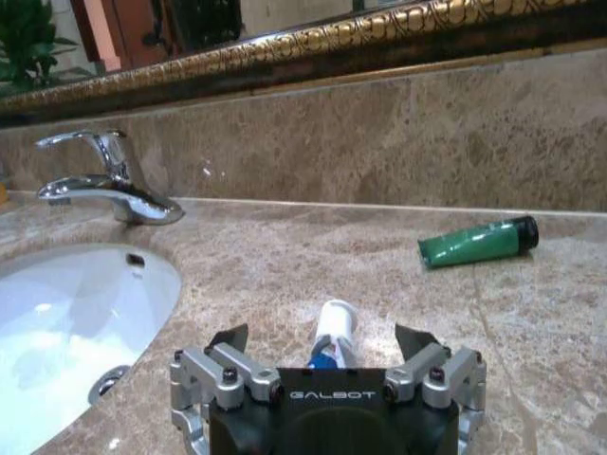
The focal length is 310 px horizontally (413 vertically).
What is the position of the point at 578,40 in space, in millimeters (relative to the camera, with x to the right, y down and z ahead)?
(258, -138, 291)

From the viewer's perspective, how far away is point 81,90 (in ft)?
1.89

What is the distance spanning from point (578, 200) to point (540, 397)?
0.22 metres

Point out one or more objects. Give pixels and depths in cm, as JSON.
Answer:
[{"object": "white-and-blue tube", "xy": [334, 332], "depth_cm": 21.4}, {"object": "black cap", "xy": [527, 233], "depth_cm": 28.1}]

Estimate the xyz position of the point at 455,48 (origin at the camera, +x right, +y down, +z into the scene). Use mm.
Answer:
(161, -150, 330)

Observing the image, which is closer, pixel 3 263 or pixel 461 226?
pixel 461 226

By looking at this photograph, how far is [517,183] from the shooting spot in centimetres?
34.4

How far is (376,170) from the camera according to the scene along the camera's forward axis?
1.334 ft

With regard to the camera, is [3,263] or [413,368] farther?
[3,263]

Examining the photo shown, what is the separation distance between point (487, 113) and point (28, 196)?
101.5 centimetres

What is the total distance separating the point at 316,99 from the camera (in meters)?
0.41

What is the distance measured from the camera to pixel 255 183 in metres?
0.49

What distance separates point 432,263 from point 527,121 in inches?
6.30

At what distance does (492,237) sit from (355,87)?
20.5 cm

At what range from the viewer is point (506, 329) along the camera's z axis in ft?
0.76

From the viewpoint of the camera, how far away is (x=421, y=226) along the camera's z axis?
36.5 cm

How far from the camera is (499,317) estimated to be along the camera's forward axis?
241mm

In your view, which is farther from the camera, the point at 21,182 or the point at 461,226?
the point at 21,182
